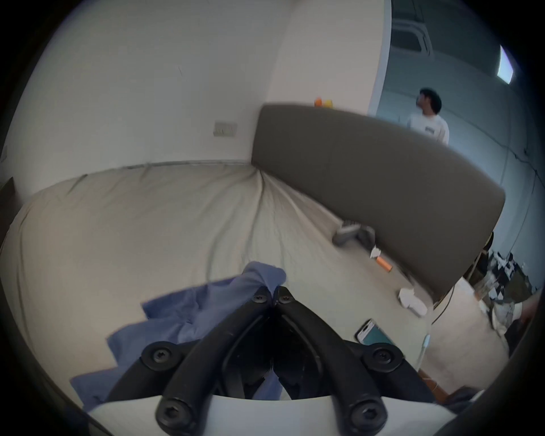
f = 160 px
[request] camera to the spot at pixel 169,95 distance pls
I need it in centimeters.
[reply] 66.3 cm.
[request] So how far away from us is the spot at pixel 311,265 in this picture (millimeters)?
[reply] 440 mm.
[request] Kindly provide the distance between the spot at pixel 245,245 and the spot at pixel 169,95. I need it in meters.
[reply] 1.027 m.
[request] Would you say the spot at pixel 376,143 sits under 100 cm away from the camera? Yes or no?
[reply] Yes.
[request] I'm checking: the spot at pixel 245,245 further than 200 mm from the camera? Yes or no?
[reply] Yes.
